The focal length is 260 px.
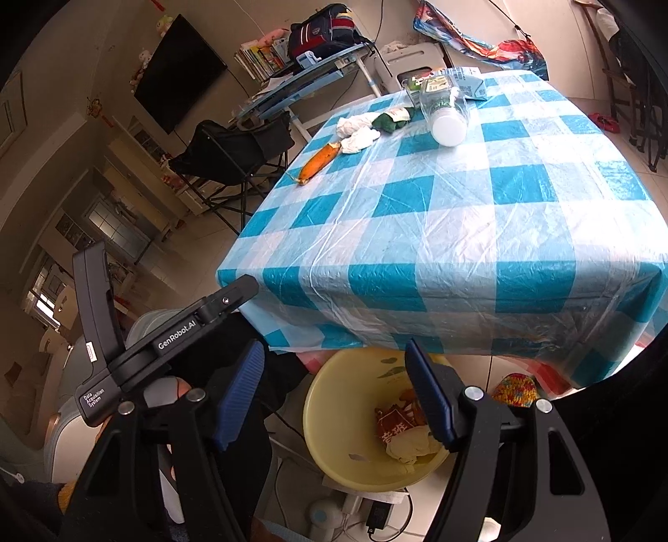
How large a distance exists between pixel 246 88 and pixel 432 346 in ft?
6.92

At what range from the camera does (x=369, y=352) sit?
15.49 inches

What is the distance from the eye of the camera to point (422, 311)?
202 mm

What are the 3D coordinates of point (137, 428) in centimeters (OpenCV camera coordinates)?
(-6.0, 4.5, 5.1)

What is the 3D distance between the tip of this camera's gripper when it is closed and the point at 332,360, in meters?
0.26

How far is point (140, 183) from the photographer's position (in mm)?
3122

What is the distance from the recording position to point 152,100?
5.180 ft

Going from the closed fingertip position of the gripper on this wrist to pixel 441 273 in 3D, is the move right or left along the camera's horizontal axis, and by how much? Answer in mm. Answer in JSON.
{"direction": "right", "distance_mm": 70}

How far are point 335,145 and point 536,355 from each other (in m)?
0.39

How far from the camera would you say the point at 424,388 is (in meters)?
0.08

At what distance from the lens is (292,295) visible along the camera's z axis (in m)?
0.26

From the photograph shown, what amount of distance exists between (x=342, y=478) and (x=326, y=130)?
624 millimetres

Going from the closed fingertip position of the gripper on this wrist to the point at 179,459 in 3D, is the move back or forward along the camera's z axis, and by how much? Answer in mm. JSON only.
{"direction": "back", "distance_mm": 87}

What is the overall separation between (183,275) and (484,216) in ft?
7.86

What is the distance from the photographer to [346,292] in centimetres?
21.6

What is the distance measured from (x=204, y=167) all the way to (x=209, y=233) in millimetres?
1146

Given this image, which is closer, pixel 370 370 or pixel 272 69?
pixel 370 370

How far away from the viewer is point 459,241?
16.2 cm

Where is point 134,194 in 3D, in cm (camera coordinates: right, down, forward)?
(-349.6, -149.8, 331.0)

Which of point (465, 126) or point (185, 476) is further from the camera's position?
point (465, 126)

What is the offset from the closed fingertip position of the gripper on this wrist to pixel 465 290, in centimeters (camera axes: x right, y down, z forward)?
(8.7, -2.9, 2.8)

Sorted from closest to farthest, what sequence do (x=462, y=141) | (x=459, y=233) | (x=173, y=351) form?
(x=173, y=351) → (x=459, y=233) → (x=462, y=141)

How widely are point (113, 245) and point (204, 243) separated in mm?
3135

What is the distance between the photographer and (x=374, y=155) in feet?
1.03

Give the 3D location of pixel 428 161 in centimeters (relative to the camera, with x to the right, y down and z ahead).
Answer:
(10.3, -12.8, 24.4)

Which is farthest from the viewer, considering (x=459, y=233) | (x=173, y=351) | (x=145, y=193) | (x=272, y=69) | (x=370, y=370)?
(x=145, y=193)

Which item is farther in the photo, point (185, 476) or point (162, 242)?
point (162, 242)
